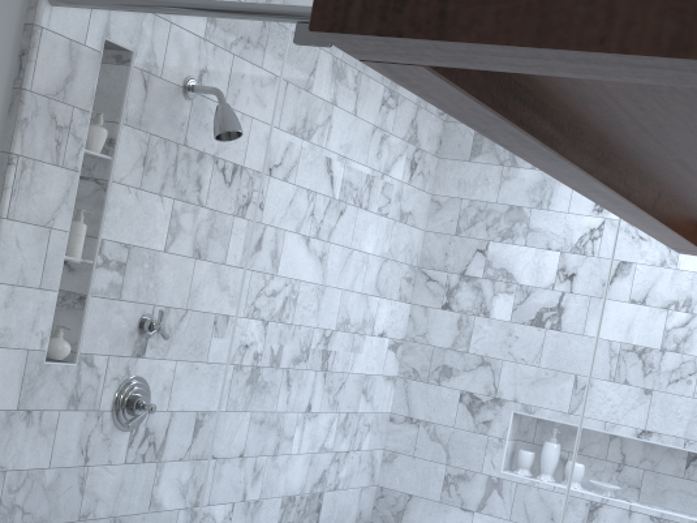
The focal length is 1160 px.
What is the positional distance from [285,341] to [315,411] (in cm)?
41

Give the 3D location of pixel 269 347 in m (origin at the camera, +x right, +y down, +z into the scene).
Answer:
(-0.42, 0.45, 6.09)

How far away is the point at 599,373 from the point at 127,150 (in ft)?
9.43

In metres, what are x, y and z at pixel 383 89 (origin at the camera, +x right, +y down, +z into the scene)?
(0.22, -1.08, 7.32)

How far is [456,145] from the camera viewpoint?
749 centimetres

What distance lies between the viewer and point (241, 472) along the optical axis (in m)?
5.71

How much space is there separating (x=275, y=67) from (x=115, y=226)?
150cm

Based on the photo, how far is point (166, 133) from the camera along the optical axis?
648 centimetres

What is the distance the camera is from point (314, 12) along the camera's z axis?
1.42ft

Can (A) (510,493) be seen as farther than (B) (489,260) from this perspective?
No

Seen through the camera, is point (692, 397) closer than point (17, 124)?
No

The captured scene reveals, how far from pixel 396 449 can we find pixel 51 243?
7.12 feet

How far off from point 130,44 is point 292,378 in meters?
2.16

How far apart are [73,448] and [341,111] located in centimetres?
271

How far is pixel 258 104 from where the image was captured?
6.78 m

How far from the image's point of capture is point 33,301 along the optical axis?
583cm

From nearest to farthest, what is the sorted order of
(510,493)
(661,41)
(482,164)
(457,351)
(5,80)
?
(661,41) → (5,80) → (510,493) → (457,351) → (482,164)

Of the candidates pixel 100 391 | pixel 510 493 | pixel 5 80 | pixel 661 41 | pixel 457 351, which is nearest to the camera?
pixel 661 41

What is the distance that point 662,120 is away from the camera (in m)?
0.56

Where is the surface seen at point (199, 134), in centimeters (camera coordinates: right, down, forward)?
(-82, -70, 654)

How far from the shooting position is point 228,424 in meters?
5.76

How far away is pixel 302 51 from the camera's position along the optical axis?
708 cm

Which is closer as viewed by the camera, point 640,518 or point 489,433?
point 640,518
